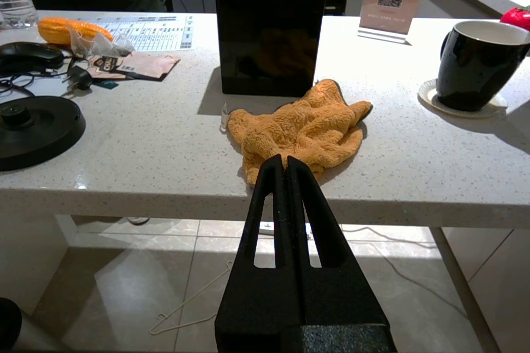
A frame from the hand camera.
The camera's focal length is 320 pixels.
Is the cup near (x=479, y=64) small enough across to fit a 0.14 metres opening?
yes
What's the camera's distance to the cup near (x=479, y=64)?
roughly 411 millimetres
